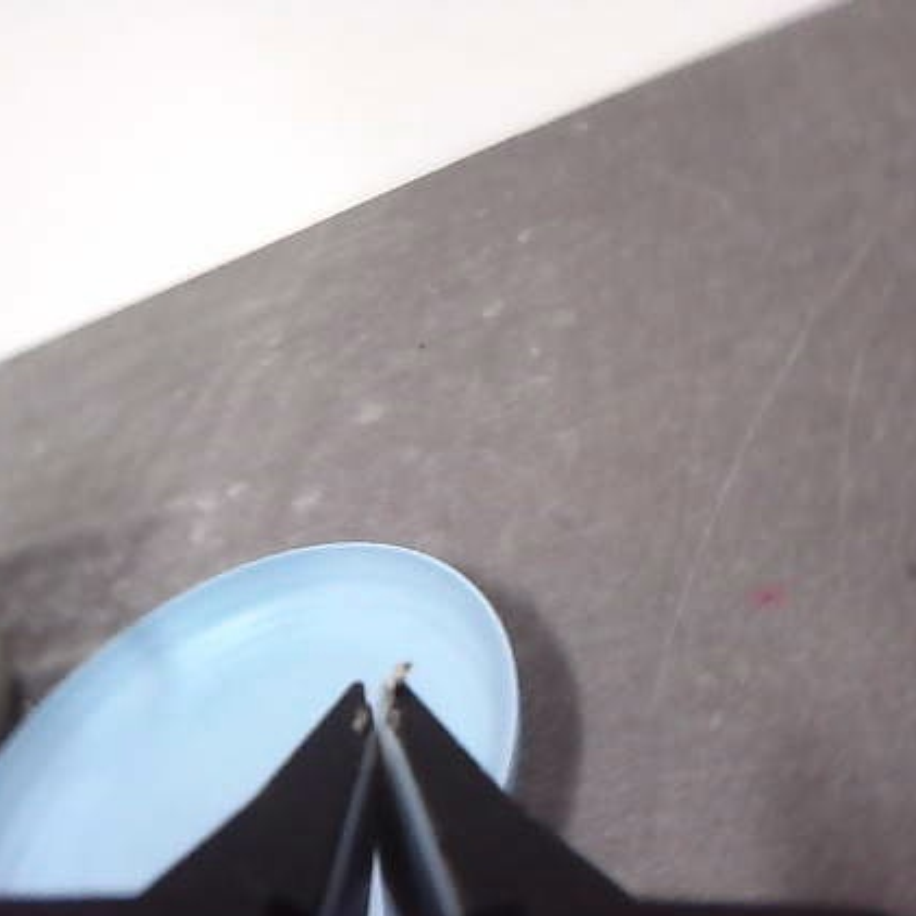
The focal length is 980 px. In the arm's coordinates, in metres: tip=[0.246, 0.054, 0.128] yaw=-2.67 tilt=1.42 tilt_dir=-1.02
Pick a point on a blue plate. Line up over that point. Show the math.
Blue plate: pixel (188, 740)
Going straight down, the gripper lands: below the image
Gap right in the image ~ -0.124 m
Gap up in the image ~ 0.153 m
Image right, in the arm's axes = (cos(yaw), sin(yaw)) = (cos(-2.67), sin(-2.67)) = (-0.891, -0.454)
Image up, in the arm's axes = (-sin(yaw), cos(yaw)) = (0.454, -0.891)
Move = gap right * image right + gap up * image up = -0.124 * (-0.891, -0.454) + 0.153 * (0.454, -0.891) = (0.180, -0.080) m
New position = tip + move = (0.246, 0.054) + (0.180, -0.080) = (0.426, -0.026) m
Length of the move = sqrt(0.180**2 + (-0.080)**2) = 0.197 m
Lined up before moving (within 0.02 m)? 0.197 >= 0.02, so no
